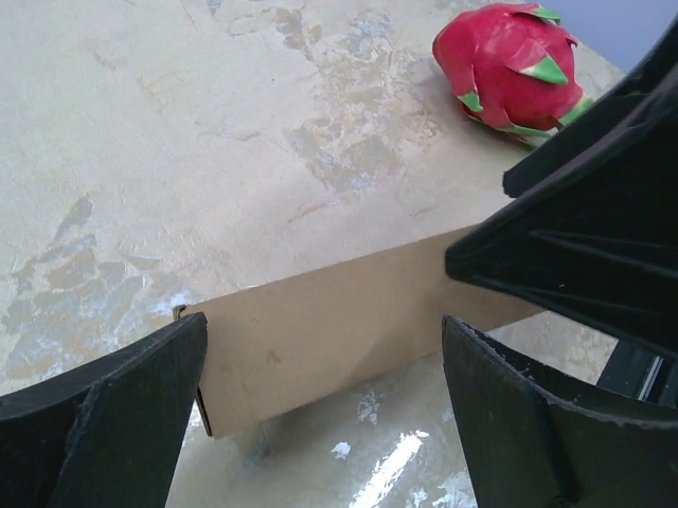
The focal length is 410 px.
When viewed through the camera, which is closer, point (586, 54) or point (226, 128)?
point (226, 128)

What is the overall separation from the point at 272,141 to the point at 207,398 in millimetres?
223

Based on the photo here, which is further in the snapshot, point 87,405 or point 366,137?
point 366,137

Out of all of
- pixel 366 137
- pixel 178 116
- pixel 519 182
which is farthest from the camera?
pixel 366 137

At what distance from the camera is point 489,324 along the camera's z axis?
0.592ft

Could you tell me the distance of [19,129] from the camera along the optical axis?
281 mm

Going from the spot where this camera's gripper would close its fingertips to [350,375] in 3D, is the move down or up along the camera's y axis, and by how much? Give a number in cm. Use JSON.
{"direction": "down", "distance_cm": 2.2}

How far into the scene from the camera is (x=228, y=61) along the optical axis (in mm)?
350

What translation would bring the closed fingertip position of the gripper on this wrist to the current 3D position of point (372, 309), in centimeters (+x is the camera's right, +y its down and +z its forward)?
(1.9, -0.3, 2.0)

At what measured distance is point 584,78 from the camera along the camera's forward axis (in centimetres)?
45.3

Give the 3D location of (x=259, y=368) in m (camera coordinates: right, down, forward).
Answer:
(-0.033, 0.042, 0.156)

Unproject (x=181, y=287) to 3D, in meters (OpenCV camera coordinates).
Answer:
(-0.103, 0.019, 0.257)

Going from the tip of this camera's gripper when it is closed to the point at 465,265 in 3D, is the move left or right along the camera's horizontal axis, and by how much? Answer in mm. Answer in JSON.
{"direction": "right", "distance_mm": 51}

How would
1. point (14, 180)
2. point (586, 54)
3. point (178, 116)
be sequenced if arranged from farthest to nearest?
point (586, 54)
point (178, 116)
point (14, 180)

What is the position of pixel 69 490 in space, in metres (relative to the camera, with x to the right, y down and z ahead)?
(-0.050, 0.042, 0.074)

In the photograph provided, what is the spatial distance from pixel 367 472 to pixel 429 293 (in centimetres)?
12.4

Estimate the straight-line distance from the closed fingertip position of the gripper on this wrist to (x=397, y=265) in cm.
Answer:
4.4

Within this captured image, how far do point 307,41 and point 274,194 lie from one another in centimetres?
17.6

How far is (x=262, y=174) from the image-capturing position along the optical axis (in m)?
0.307

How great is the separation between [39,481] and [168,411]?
5.0 cm

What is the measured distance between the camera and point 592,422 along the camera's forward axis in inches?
2.39

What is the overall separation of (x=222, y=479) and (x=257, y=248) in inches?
5.50

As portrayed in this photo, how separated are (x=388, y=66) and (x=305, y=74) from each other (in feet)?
0.274

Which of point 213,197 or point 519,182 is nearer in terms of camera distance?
point 519,182

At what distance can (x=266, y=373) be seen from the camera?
157mm

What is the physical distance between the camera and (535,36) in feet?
1.007

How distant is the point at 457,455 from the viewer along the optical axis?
24.8 centimetres
